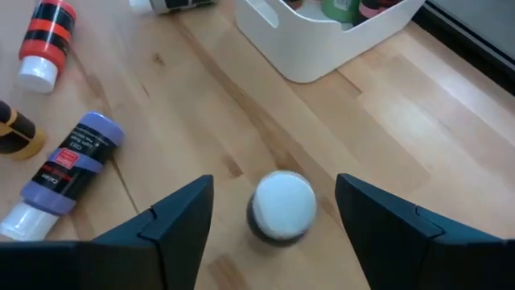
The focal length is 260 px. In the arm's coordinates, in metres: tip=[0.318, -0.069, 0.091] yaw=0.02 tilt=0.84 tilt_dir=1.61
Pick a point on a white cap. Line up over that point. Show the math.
White cap: at (281, 206)
Spot straight below the gripper: (280, 191)
Error right in the image ≈ 0.000 m
Error up in the image ≈ -0.006 m
Image right, in the arm's axes = (cos(yaw), sin(yaw)) = (cos(0.02), sin(0.02)) = (1.000, 0.020)
Image up, in the arm's axes = (-sin(yaw), cos(yaw)) = (-0.020, 1.000)
Move = error right × image right + error up × image up = 0.000 × (1.000, 0.020) + (-0.006) × (-0.020, 1.000) = (0.000, -0.006) m
New position = tip + move = (0.318, -0.069) + (0.000, -0.006) = (0.318, -0.075) m
Distance to move = √(0.000² + (-0.006)²) = 0.006 m
Lined up to begin with (within 0.02 m)? 0.006 < 0.02, so yes
